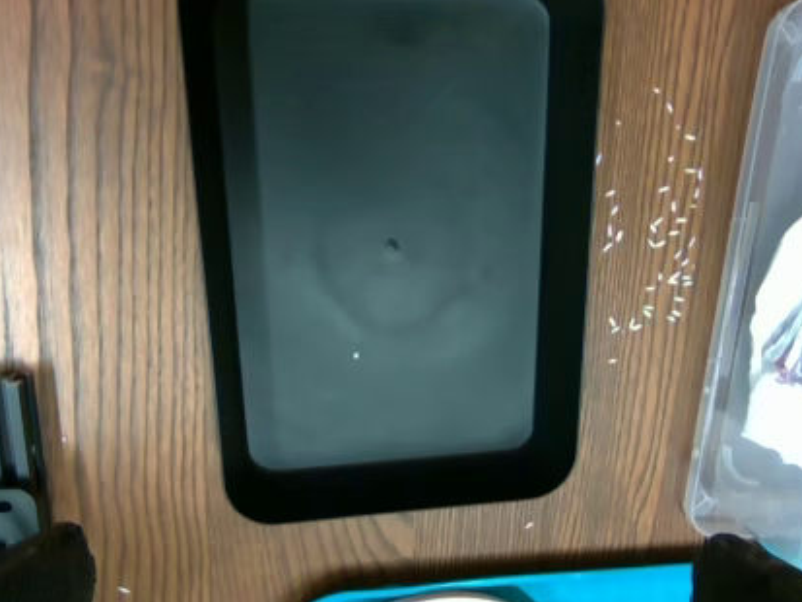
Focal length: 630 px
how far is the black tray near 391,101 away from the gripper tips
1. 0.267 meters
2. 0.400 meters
1

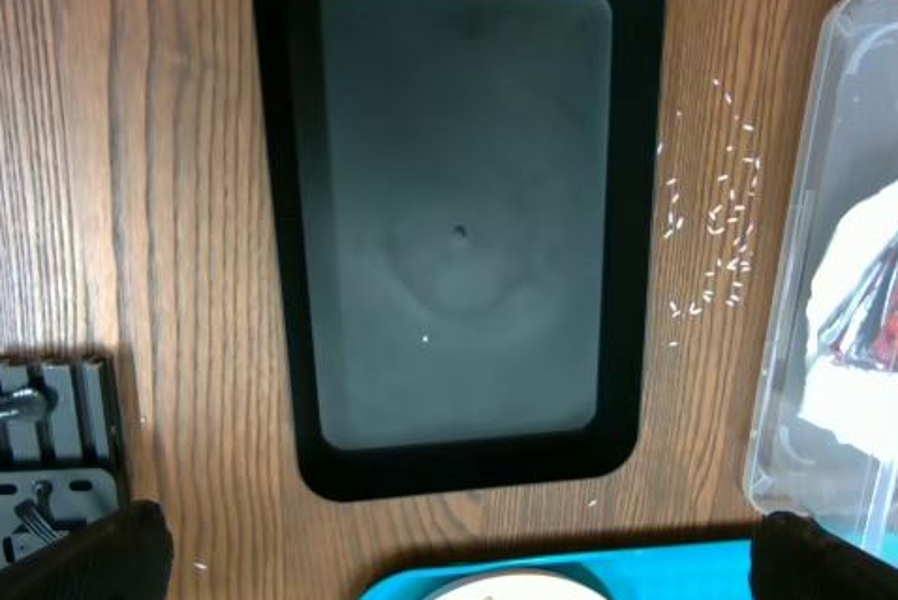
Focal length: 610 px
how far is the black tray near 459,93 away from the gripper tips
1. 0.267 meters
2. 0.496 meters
1

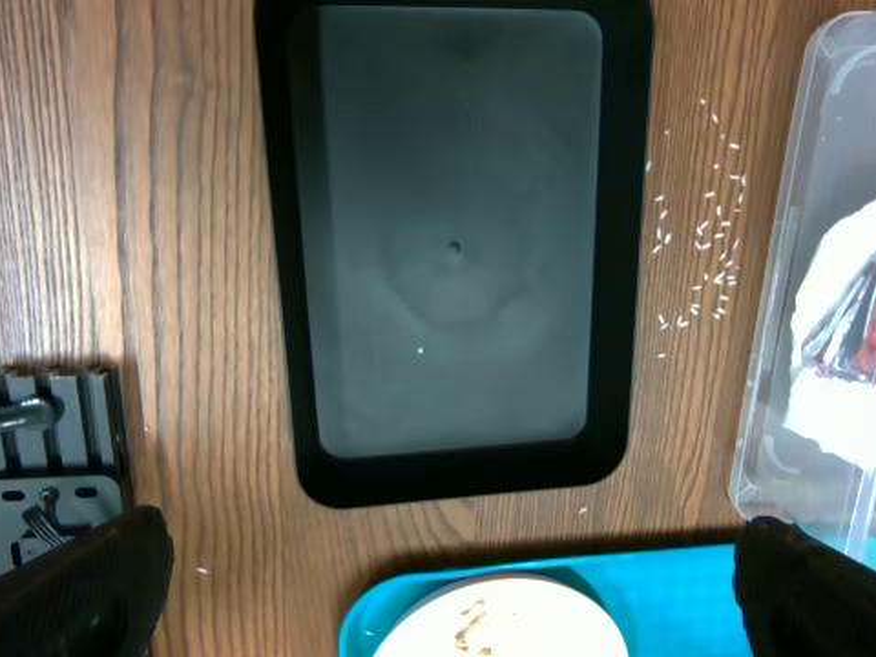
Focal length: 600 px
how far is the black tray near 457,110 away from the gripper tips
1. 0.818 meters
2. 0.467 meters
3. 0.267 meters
3

